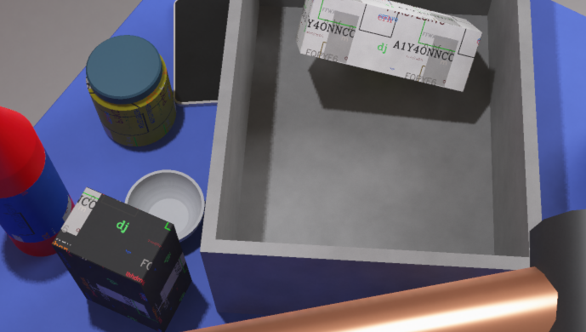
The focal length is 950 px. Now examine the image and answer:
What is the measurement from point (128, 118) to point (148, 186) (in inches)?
3.06

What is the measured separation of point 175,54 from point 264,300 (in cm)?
33.7

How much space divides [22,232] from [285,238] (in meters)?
0.27

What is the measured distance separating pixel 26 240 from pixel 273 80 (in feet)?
1.10

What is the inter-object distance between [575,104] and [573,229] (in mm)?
667

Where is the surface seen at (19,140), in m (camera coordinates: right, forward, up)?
(-0.245, 0.853, 0.022)

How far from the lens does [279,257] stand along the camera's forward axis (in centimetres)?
83.8

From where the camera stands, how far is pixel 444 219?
3.378 ft

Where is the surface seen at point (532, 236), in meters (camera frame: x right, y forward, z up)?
(0.123, 0.488, -0.036)

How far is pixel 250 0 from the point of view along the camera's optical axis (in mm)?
1044

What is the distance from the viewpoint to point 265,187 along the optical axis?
1050 millimetres

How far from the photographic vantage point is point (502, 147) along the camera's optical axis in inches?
39.25

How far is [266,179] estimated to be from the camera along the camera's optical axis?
1.05 meters

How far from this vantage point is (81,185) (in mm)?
1059

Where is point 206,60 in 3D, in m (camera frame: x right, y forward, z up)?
(-0.102, 1.120, 0.125)

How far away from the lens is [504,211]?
0.96 m

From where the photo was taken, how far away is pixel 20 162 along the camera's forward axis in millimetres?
857
